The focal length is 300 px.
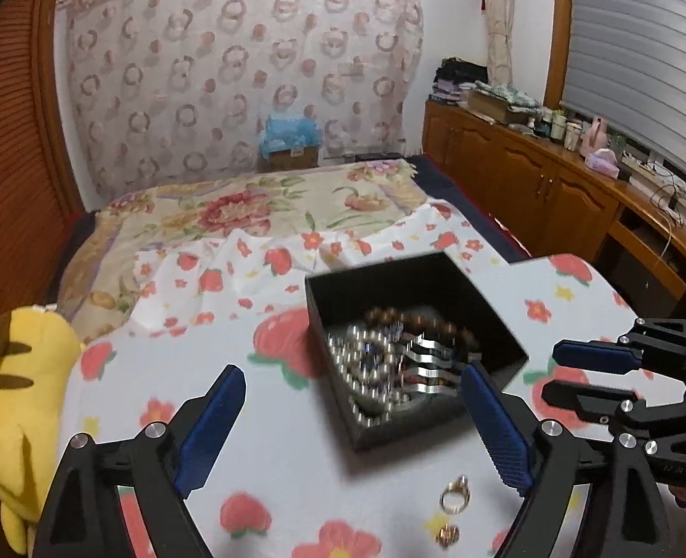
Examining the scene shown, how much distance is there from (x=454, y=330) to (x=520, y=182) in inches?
57.63

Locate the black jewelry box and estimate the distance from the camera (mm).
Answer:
[406, 285], 267 mm

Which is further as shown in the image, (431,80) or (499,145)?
(431,80)

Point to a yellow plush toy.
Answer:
(6, 403)

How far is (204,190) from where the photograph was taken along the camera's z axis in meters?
1.12

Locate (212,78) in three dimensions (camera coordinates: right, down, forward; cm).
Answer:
(-78.7, -119.2, 139.2)

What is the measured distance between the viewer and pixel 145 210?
0.96m

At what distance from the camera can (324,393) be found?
0.22m

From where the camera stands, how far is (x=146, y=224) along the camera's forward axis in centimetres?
90.6

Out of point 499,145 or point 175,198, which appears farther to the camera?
point 499,145

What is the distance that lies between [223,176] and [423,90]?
60.29 inches

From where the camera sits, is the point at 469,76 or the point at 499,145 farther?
the point at 469,76

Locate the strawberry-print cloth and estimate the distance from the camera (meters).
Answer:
[281,453], 0.183 meters

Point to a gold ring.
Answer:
(454, 497)

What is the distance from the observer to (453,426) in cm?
19.7

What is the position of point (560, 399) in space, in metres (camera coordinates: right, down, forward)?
(0.112, 0.062, 0.117)

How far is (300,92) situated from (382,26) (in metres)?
0.70

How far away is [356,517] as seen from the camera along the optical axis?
15.0 cm

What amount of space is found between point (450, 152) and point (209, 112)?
62.27 inches

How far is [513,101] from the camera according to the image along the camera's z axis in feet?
3.90

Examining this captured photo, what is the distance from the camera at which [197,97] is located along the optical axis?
1.43 metres
